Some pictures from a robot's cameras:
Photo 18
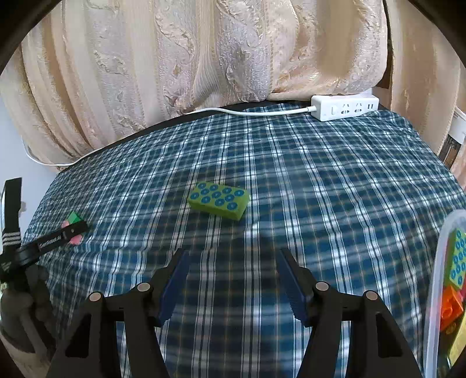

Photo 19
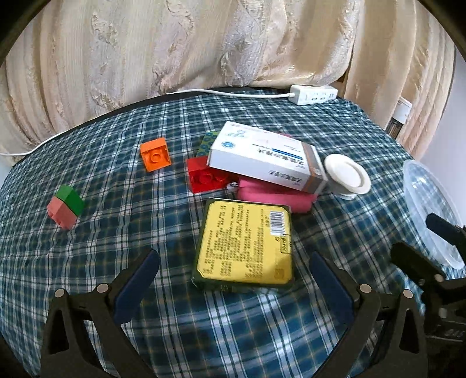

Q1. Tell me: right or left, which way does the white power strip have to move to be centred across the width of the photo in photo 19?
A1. left

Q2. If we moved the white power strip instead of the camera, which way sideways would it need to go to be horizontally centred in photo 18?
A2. left

